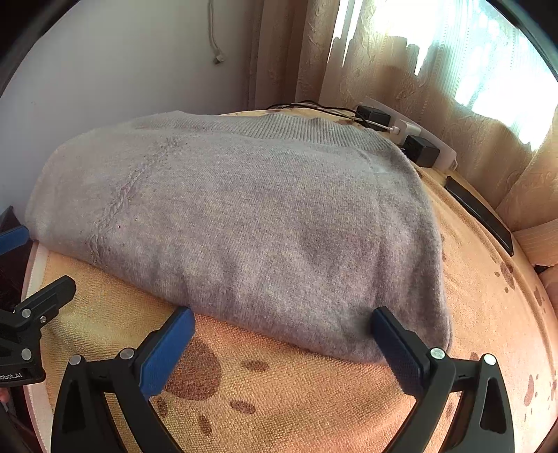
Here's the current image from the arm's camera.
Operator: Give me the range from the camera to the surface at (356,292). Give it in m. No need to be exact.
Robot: About 0.11 metres.
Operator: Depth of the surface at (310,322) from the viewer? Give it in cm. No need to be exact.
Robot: About 10 centimetres.
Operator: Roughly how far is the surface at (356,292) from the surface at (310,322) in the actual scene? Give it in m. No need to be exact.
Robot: About 0.03 metres.
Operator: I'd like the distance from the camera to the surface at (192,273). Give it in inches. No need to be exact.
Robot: About 4 inches.
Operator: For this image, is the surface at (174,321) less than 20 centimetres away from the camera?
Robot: Yes.
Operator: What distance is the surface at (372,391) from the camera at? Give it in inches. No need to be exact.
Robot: About 4 inches.
